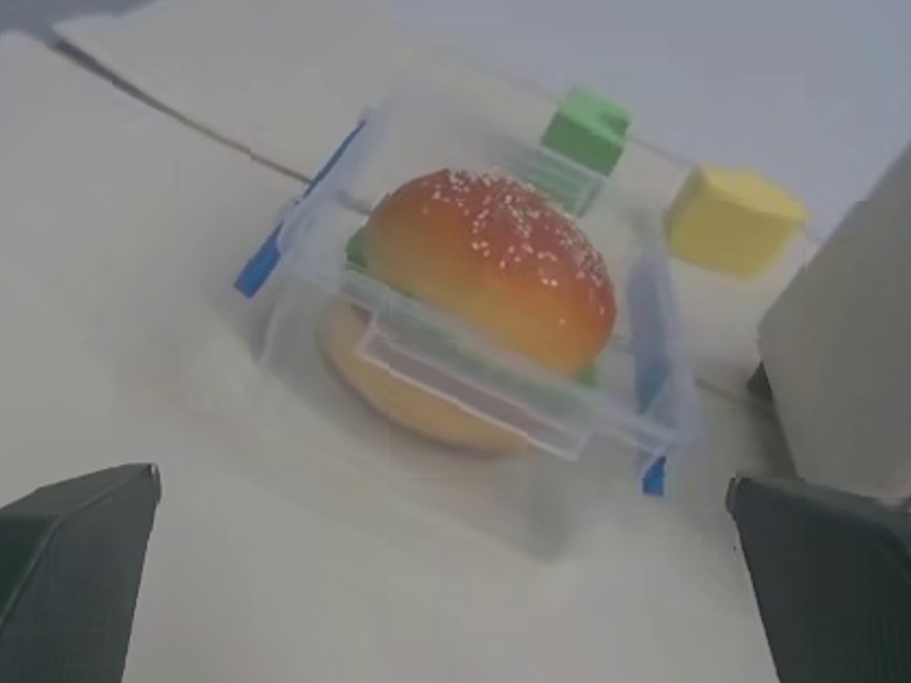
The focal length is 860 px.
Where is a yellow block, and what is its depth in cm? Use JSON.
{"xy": [734, 217], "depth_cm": 49.3}
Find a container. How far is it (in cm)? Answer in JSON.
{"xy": [477, 338], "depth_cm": 26.3}
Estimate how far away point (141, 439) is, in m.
0.239
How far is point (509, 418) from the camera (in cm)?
27.4
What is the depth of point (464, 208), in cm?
28.2
